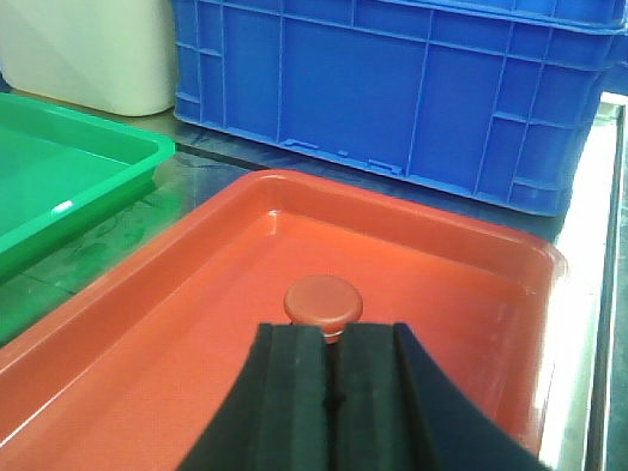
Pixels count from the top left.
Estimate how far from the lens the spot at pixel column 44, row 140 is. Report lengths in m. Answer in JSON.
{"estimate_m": 0.582}

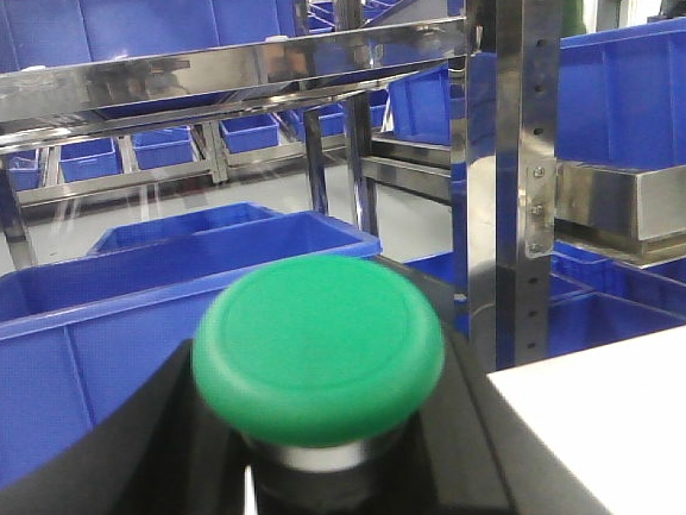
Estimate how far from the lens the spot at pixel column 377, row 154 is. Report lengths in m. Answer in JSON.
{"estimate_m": 1.281}

